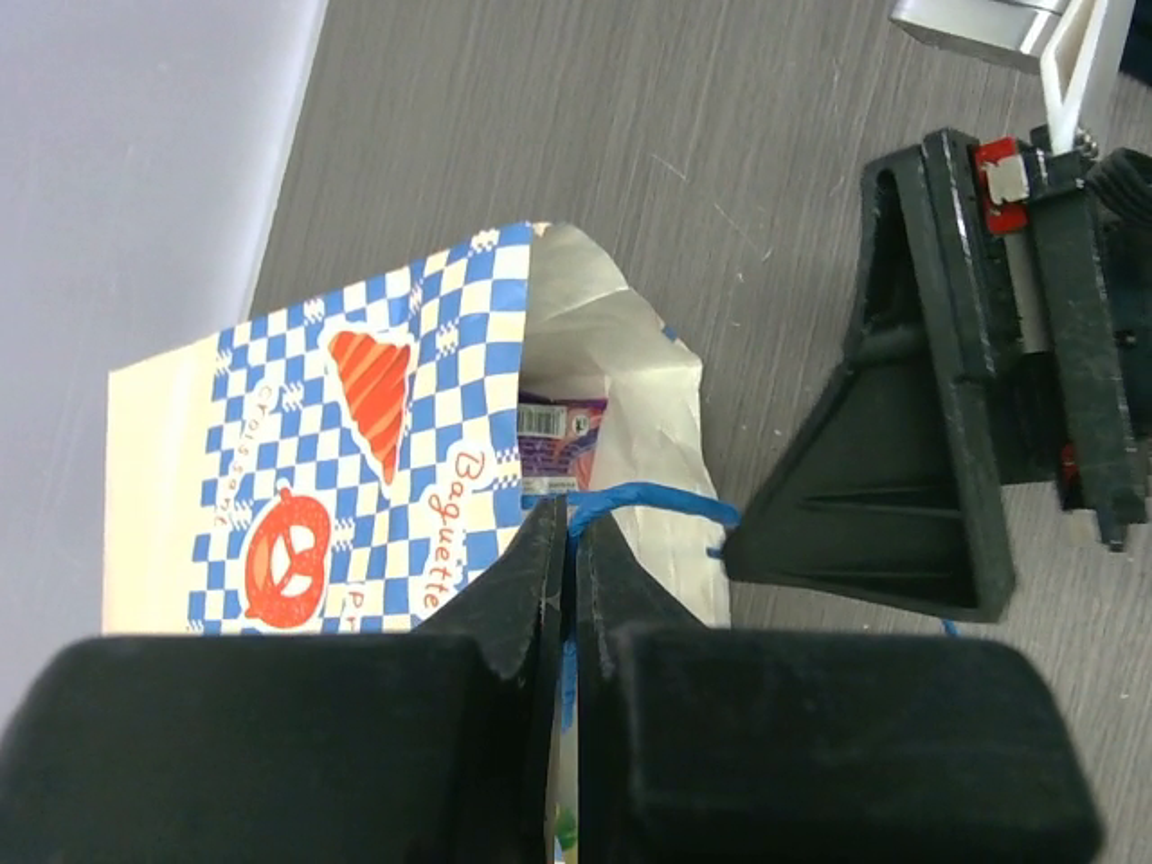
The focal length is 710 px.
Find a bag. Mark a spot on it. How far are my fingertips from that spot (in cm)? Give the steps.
Where the fingertips would meet: at (566, 514), depth ~ 14.9 cm
Bag: at (314, 463), depth ~ 28.5 cm
Ahead = object depth - fingertip depth = 28.5 - 14.9 = 13.6 cm
Right of the fingertips ~ -10.4 cm
Down from the fingertips ~ -0.5 cm
Total distance = sqrt(ahead**2 + right**2 + down**2) = sqrt(13.6**2 + (-10.4)**2 + (-0.5)**2) = 17.1 cm
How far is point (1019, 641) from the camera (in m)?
0.309
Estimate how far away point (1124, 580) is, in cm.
29.6
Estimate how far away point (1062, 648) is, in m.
0.302
